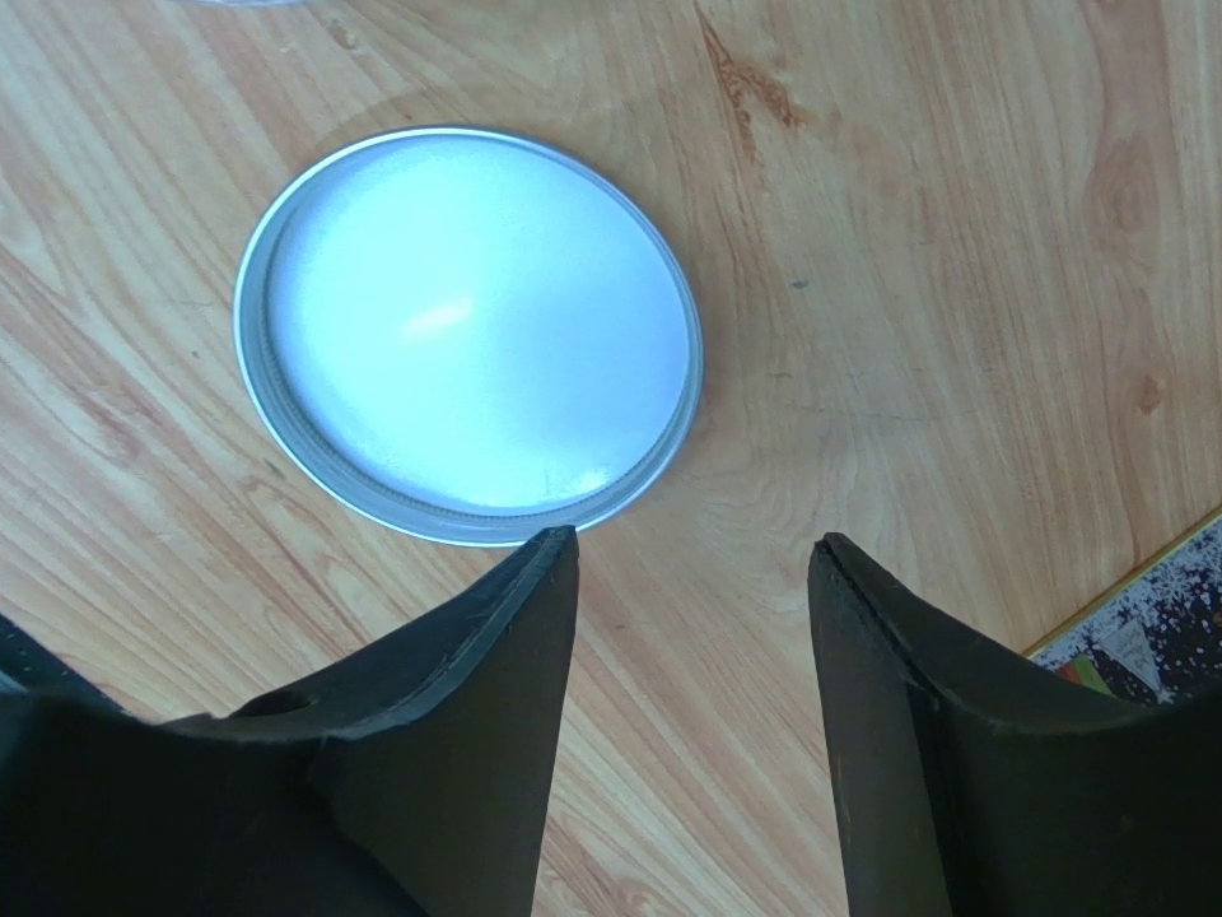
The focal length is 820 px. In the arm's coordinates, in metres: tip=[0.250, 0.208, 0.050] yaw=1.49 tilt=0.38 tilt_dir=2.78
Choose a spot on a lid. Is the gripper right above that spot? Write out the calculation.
Lid: at (467, 326)
Going straight down, the gripper lands at: (675, 467)
Offset right in the picture ≈ -0.040 m
Offset up in the picture ≈ 0.032 m
Picture right, in the arm's axes = (cos(yaw), sin(yaw)) = (cos(1.49), sin(1.49)) = (0.081, 0.997)
Picture up, in the arm's axes = (-sin(yaw), cos(yaw)) = (-0.997, 0.081)
Move = offset right × picture right + offset up × picture up = -0.040 × (0.081, 0.997) + 0.032 × (-0.997, 0.081) = (-0.035, -0.037) m
Target = tip + move = (0.250, 0.208) + (-0.035, -0.037) = (0.215, 0.171) m
Distance to move = √((-0.035)² + (-0.037)²) = 0.051 m
Lined up (within 0.02 m)? 0.051 ≥ 0.02, so no
